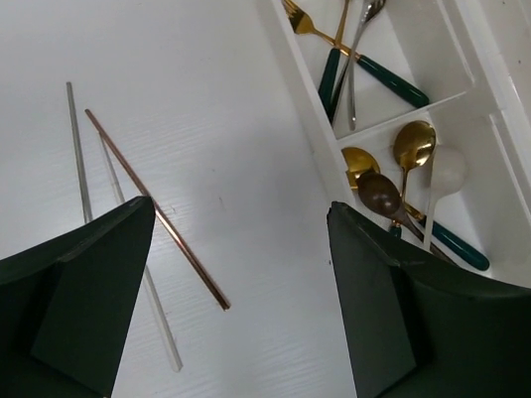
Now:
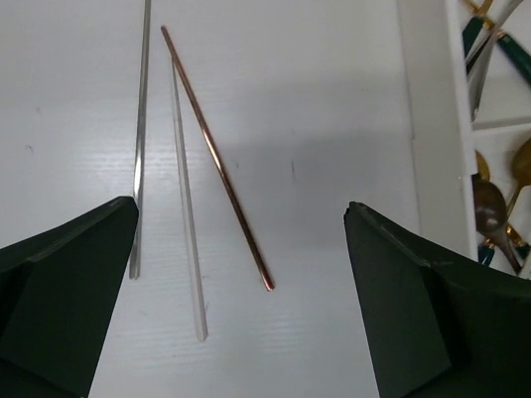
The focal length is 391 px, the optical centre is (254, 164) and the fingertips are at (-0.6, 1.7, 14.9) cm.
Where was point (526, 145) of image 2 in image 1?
[398, 138]
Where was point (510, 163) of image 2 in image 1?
[393, 155]
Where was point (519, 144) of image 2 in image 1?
[394, 138]
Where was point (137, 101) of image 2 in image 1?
[77, 175]
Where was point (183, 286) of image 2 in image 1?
[150, 326]
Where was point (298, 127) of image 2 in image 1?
[217, 166]
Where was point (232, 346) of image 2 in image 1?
[205, 370]
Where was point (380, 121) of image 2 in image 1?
[284, 144]
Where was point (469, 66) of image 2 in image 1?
[340, 86]
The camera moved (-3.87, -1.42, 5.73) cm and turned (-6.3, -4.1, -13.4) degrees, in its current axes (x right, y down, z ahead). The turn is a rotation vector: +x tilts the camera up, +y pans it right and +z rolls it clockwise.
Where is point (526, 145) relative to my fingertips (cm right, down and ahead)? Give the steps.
In image 1: (398, 138)
Lens distortion: small
Without the rotation = (398, 138) rotated by (6.3, 4.1, 13.4) degrees = (439, 132)
Shift in x = 439 - 526 = -87 px
Pixels from centre = 439 - 254 = 185 px
Depth = (focal length * move right - pixels from centre * move ahead) / shift = (391 * (-3.87) - 185 * 5.73) / (-87) = (-1513.17 - 1060.05) / (-87) = -2573.22 / (-87) = 29.6 cm
Right of the camera: about 20.9 cm
Down from the camera: about -1.5 cm
Offset = (right, down, depth) - fingertips = (20.9, -1.5, 29.6) - (-0.6, 1.7, 14.9) = (21.5, -3.2, 14.7) cm
Between the fingers? no
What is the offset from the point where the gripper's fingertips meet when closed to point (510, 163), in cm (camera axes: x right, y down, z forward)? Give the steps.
In image 1: (393, 155)
Lens distortion: small
Without the rotation = (393, 155) rotated by (6.3, 4.1, 13.4) degrees = (429, 148)
Shift in x = 429 - 510 = -81 px
Pixels from centre = 429 - 254 = 175 px
Depth = (focal length * move right - pixels from centre * move ahead) / shift = (391 * (-3.87) - 175 * 5.73) / (-81) = (-1513.17 - 1002.75) / (-81) = -2515.92 / (-81) = 31.1 cm
Right of the camera: about 20.7 cm
Down from the camera: about -0.1 cm
Offset = (right, down, depth) - fingertips = (20.7, -0.1, 31.1) - (-0.6, 1.7, 14.9) = (21.3, -1.8, 16.2) cm
Between the fingers? no
